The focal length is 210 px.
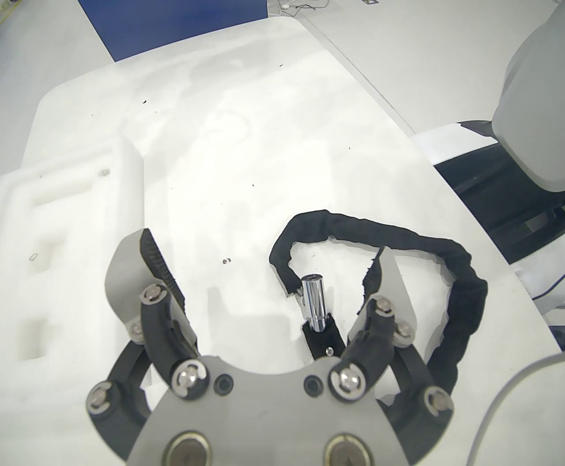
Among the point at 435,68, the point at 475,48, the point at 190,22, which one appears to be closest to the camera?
the point at 190,22

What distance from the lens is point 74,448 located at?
159 millimetres

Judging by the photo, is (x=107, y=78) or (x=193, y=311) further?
(x=107, y=78)

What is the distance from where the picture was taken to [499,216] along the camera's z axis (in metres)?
0.501

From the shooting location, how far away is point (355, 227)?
0.218 m

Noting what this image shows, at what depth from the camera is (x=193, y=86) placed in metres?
0.369

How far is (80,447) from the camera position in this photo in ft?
0.524

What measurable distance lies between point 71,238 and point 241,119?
0.274 metres

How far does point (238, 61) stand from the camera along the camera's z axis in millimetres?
391

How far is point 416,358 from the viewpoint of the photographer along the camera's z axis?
0.239 feet

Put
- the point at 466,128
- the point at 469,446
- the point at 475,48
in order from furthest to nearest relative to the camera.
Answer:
the point at 475,48, the point at 466,128, the point at 469,446

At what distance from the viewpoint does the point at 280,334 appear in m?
0.197

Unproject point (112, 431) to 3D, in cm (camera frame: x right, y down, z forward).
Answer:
(-4.5, 5.5, 5.4)

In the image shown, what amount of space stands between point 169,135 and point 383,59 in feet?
5.631

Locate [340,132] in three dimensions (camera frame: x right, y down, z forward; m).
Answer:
(0.101, -0.150, 0.300)

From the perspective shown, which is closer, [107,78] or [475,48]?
[107,78]

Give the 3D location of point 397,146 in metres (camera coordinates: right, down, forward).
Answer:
(0.173, -0.123, 0.281)

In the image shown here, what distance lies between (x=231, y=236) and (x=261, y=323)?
0.099 meters

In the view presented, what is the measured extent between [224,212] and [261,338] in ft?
0.484

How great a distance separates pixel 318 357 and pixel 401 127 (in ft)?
4.376

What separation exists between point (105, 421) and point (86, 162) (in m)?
0.325

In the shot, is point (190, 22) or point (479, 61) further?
point (479, 61)

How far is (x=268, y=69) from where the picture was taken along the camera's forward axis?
0.375 meters
